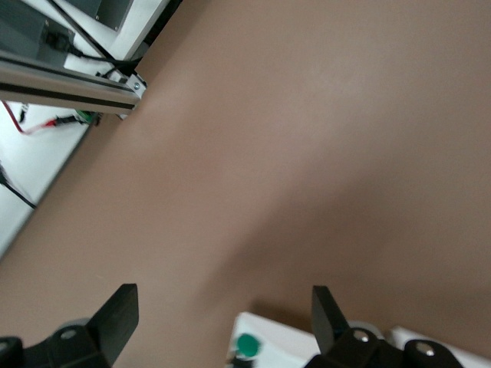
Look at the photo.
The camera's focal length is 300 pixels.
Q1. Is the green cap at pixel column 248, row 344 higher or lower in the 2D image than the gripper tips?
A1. lower

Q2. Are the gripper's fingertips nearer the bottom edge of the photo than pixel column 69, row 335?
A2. no

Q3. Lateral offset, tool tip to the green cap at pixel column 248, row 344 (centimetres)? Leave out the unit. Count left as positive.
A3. -1.4

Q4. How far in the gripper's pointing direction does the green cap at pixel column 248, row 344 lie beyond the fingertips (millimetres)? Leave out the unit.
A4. 260

